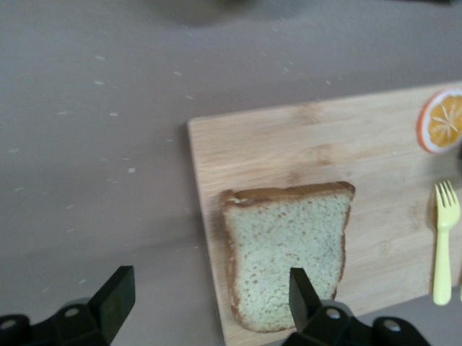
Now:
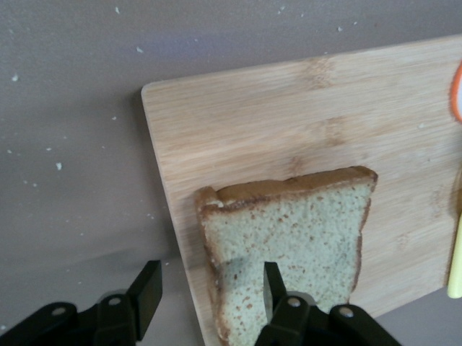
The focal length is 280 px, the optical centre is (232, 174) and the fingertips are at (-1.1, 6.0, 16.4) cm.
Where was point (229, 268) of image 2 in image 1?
[241, 249]
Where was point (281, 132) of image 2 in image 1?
[283, 154]
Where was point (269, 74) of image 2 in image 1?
[274, 114]
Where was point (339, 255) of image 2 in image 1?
[326, 249]
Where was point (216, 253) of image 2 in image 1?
[232, 236]
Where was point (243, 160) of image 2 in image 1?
[255, 172]
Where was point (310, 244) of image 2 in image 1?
[303, 237]
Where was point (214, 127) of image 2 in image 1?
[235, 149]
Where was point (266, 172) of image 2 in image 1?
[271, 182]
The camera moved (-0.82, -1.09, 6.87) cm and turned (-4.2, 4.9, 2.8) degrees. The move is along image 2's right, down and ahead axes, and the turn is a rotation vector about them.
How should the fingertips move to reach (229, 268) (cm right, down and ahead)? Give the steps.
In image 1: (241, 249)
Lens distortion: small
Corrected for the turn = (241, 249) rotated by (4.2, -4.9, -2.8) degrees = (220, 227)
Shift in y = 227 - 268 = -41 px
Pixels from centre = 227 - 174 = 53 px
Depth = (focal length * move down - pixels from centre * move ahead) / shift = (280 * (-1.09) - 53 * 6.87) / (-41) = (-305.2 - 364.11) / (-41) = -669.31 / (-41) = 16.3 cm
Right of the camera = (x - centre x) * depth / focal length = (229 - 232) * 16.3 / 280 = -0.2 cm
Down from the camera = (y - centre y) * depth / focal length = (268 - 174) * 16.3 / 280 = 5.5 cm
Offset = (right, down, depth) - fingertips = (-0.2, 5.5, 16.3) - (-1.1, 6.0, 16.4) = (0.9, -0.5, -0.1) cm
If I closed now, would that point be between the fingertips? yes
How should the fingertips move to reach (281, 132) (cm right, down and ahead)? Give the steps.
In image 1: (283, 154)
Lens distortion: small
Corrected for the turn = (283, 154) rotated by (4.2, -4.9, -2.8) degrees = (257, 132)
Shift in x = 257 - 281 = -24 px
Pixels from centre = 257 - 232 = 25 px
Depth = (focal length * move right - pixels from centre * move ahead) / shift = (280 * (-0.82) - 25 * 6.87) / (-24) = (-229.6 - 171.75) / (-24) = -401.35 / (-24) = 16.7 cm
Right of the camera = (x - centre x) * depth / focal length = (281 - 232) * 16.7 / 280 = 2.9 cm
Down from the camera = (y - centre y) * depth / focal length = (132 - 174) * 16.7 / 280 = -2.5 cm
Offset = (right, down, depth) - fingertips = (2.9, -2.5, 16.7) - (-1.1, 6.0, 16.4) = (4.0, -8.5, 0.3) cm
If I closed now, would that point be between the fingertips? no
